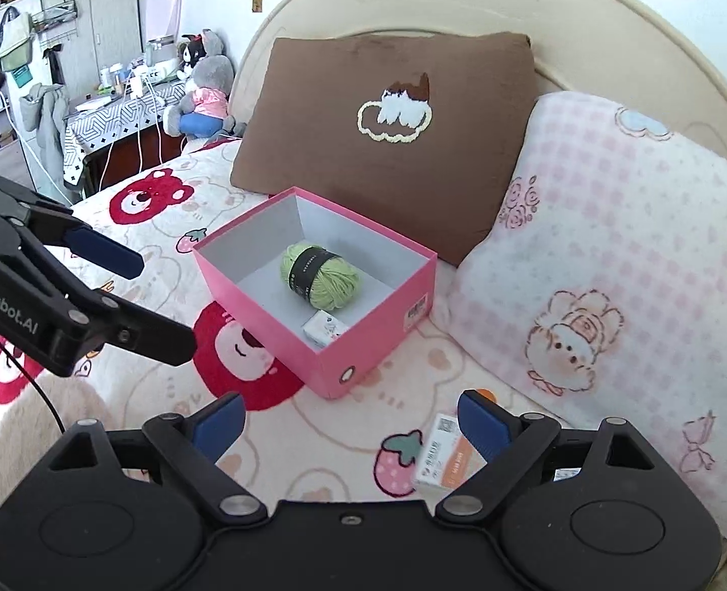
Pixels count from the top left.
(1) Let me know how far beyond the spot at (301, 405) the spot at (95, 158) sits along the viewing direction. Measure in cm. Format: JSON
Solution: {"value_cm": 67.5}
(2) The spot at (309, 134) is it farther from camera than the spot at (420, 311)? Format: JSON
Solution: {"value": true}
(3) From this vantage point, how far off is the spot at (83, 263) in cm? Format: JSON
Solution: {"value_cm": 64.2}
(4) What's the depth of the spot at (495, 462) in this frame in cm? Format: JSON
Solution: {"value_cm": 7.0}
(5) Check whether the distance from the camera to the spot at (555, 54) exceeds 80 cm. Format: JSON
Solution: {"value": false}
